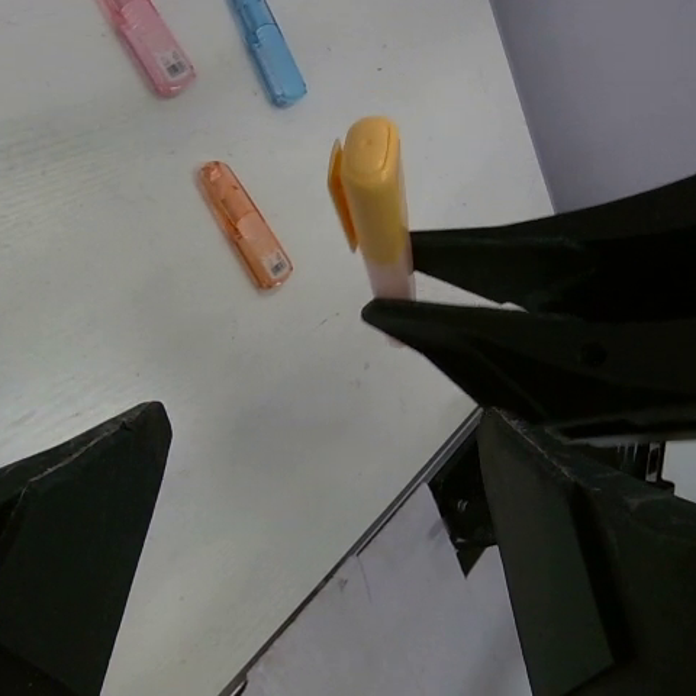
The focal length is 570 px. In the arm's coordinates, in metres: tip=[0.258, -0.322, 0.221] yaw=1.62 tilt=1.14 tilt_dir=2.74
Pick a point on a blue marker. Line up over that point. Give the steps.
Blue marker: at (270, 51)
Going straight down, the gripper lands at: (71, 407)
Gap right in the picture ≈ 0.105 m
Gap up in the picture ≈ 0.228 m
Picture right, in the arm's axes = (cos(yaw), sin(yaw)) = (cos(1.62), sin(1.62)) = (-0.049, 0.999)
Picture up, in the arm's axes = (-sin(yaw), cos(yaw)) = (-0.999, -0.049)
Move = gap right · picture right + gap up · picture up = 0.105 · (-0.049, 0.999) + 0.228 · (-0.999, -0.049) = (-0.233, 0.094) m
Target = tip + move = (0.258, -0.322) + (-0.233, 0.094) = (0.025, -0.228) m
Length of the move = √((-0.233)² + 0.094²) = 0.251 m
Lined up before moving (within 0.02 m)? 0.251 ≥ 0.02, so no
